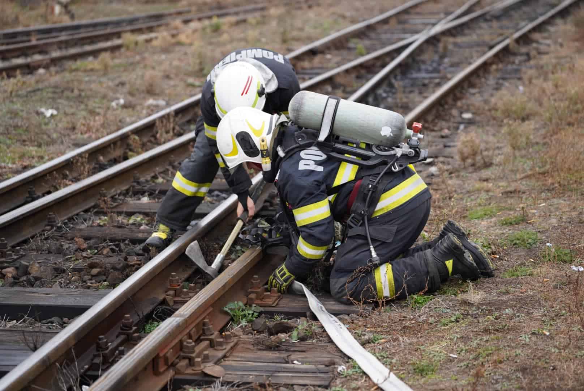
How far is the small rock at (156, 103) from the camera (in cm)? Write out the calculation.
Edge pixels: (145, 102), (166, 103)
Physical size ≈ 32.1 cm
Apparent size = √((166 - 145)² + (103 - 102)²) = 21 px
Focal length ≈ 1310 px
Depth = focal length × physical size / apparent size = 1310 × 32.1 / 21 = 2002.4 cm
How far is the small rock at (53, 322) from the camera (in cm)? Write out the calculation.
Edge pixels: (41, 321), (63, 324)
Physical size ≈ 14.5 cm
Apparent size = √((63 - 41)² + (324 - 321)²) = 22 px
Depth = focal length × physical size / apparent size = 1310 × 14.5 / 22 = 863.4 cm
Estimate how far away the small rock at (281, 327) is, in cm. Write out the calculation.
Edge pixels: (267, 329), (296, 325)
Physical size ≈ 18.3 cm
Apparent size = √((296 - 267)² + (329 - 325)²) = 29 px
Depth = focal length × physical size / apparent size = 1310 × 18.3 / 29 = 826.7 cm
